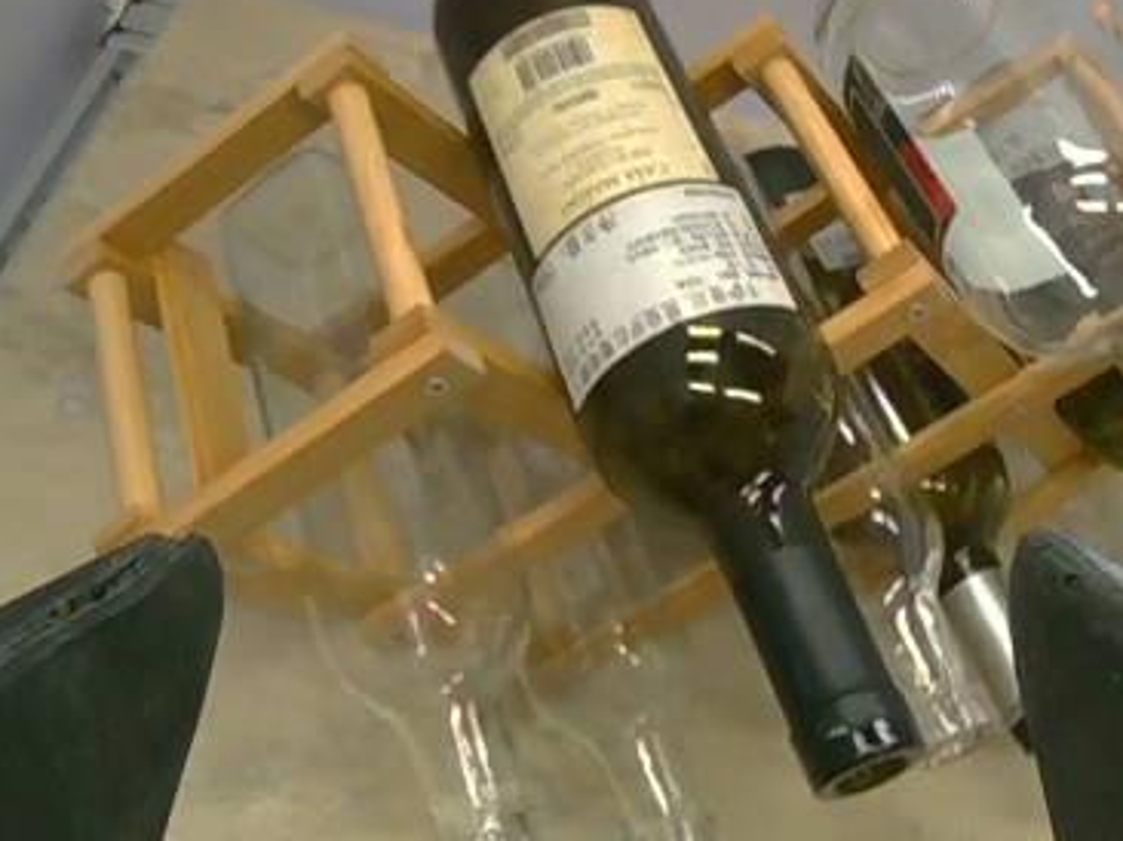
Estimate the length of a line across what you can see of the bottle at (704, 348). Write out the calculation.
Actual size: about 6.7 cm
Opposite edges: (574, 412), (797, 303)
Size in pixels = sqrt((797 - 574)^2 + (412 - 303)^2) = 248 px
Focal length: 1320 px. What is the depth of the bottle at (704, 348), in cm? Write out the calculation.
Distance from the camera = focal length * actual size / size in pixels = 1320 * 6.7 / 248 = 35.7 cm
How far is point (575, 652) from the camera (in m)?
0.476
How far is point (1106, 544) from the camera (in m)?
0.663
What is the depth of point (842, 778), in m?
0.305
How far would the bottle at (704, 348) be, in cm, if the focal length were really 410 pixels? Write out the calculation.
Distance from the camera = focal length * actual size / size in pixels = 410 * 6.7 / 248 = 11.1 cm
